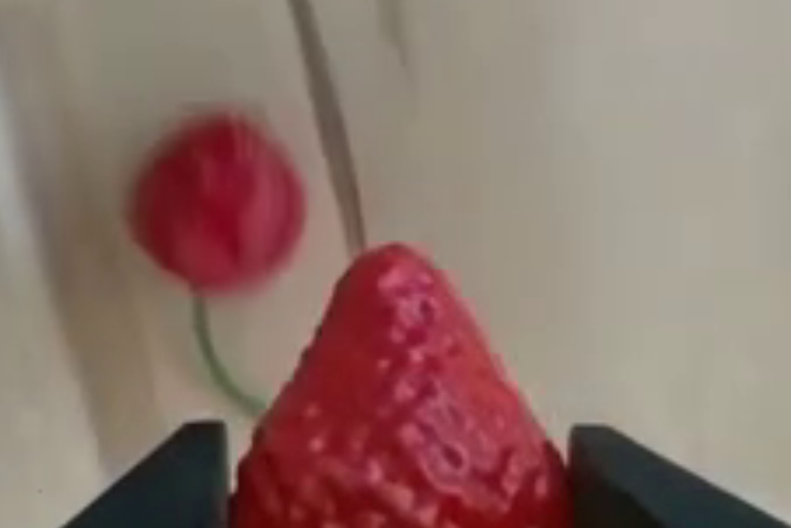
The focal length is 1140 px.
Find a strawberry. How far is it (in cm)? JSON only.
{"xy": [404, 491], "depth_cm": 9.4}
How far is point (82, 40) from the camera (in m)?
0.165
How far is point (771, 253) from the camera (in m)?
0.184
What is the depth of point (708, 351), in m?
0.186
